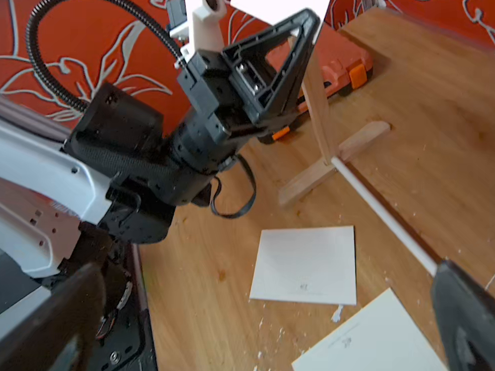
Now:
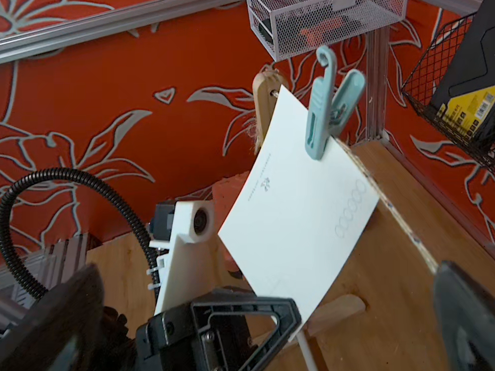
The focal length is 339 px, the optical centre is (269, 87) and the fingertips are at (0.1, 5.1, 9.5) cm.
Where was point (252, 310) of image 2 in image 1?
[274, 32]
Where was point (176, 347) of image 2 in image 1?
[216, 78]
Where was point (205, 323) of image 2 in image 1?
[236, 58]
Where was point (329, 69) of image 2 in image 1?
out of view
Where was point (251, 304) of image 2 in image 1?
[272, 28]
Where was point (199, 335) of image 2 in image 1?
[234, 68]
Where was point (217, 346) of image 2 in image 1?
[251, 73]
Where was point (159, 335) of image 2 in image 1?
[198, 66]
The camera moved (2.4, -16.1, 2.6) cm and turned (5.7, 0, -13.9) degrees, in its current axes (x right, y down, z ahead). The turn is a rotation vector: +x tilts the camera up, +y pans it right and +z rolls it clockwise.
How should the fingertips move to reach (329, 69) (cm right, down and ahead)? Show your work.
Match in image 1: out of view, so can't triangulate
Depth by eye ~ 16.4 cm
Right of the camera = (x - centre x) * depth / focal length = (329 - 269) * 16.4 / 339 = 2.9 cm
Down from the camera = (y - centre y) * depth / focal length = (69 - 87) * 16.4 / 339 = -0.9 cm
Offset = (right, down, depth) - fingertips = (2.9, -0.9, 16.4) - (0.1, 5.1, 9.5) = (2.8, -6.0, 6.9) cm
Is that point where the fingertips would close? no
